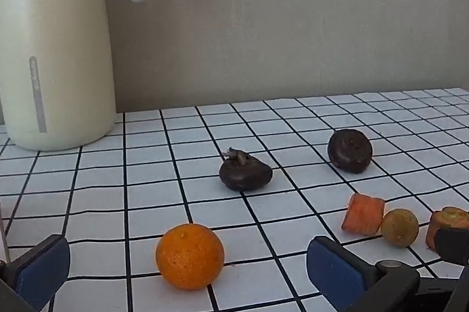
Which way should I push the mandarin at (190, 254) to get it closer to the tall cream thermos jug: left or right, from the camera's view?
Options: left | right
left
Does a push to the left in the image carry the mandarin at (190, 254) away from or toward the tall cream thermos jug?
Options: toward | away from
toward
Compared with the mandarin at (190, 254), does the tall cream thermos jug need the focus ring turned more toward infinity?
Options: yes | no
yes
Taking the top-left corner as the origin, which would have the minimum y pixel coordinate, the tall cream thermos jug or the mandarin at (190, 254)?
Options: the tall cream thermos jug | the mandarin
the tall cream thermos jug
